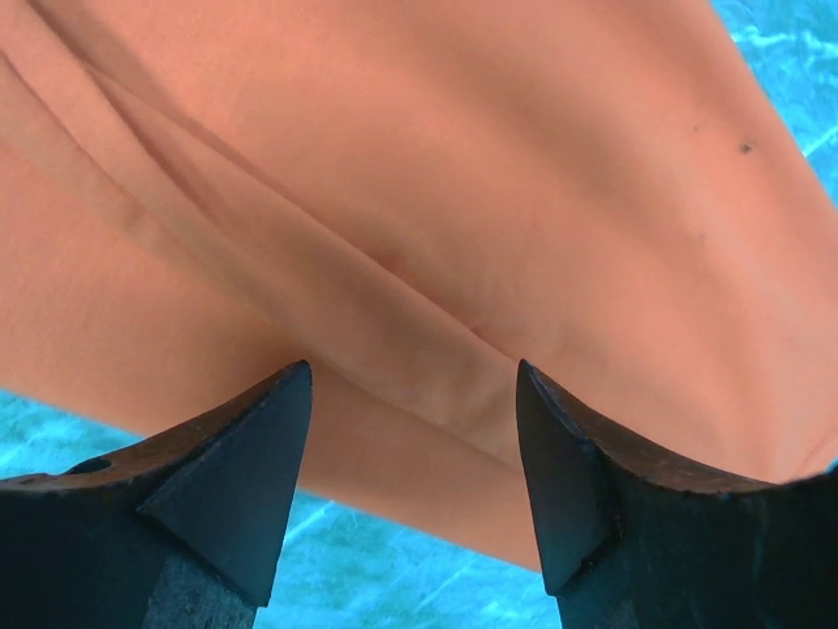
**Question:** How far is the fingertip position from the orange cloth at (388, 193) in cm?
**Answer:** 5.2 centimetres

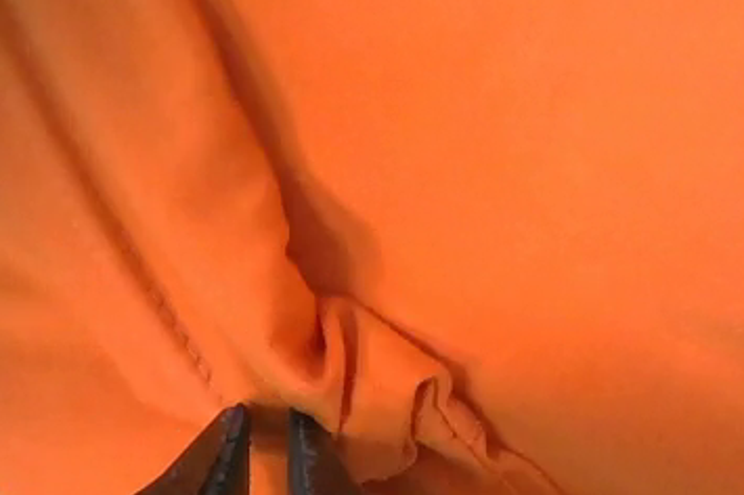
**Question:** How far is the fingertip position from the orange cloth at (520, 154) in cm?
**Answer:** 6.5 centimetres

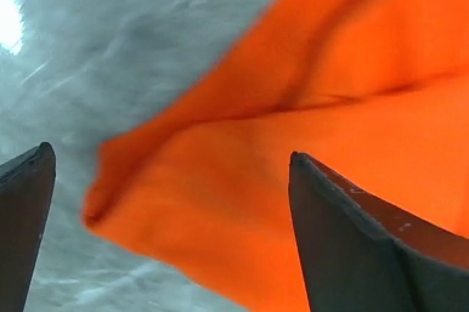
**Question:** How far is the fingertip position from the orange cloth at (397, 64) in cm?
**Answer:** 11.1 centimetres

